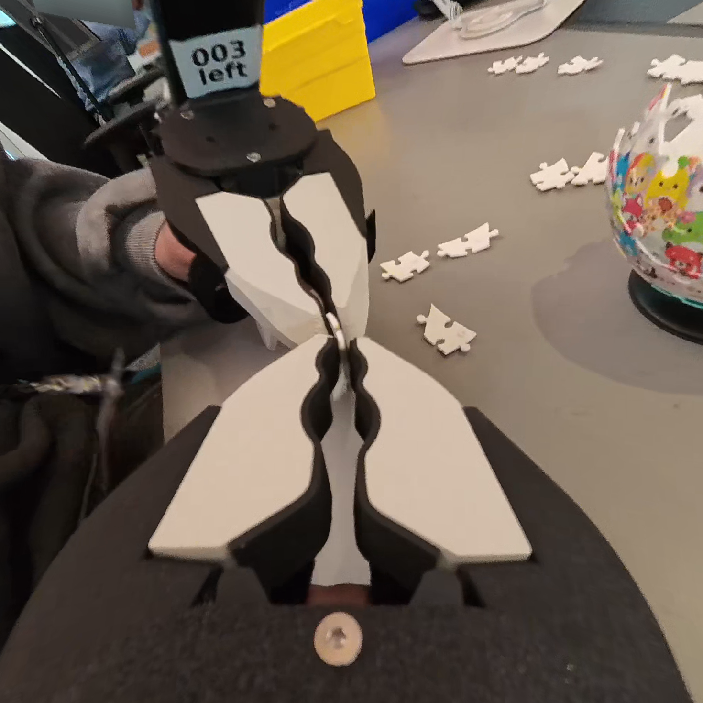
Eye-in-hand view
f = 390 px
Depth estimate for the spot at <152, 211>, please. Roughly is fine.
11 inches

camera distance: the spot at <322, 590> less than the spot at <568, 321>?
yes

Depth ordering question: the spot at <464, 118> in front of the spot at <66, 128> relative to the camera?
yes

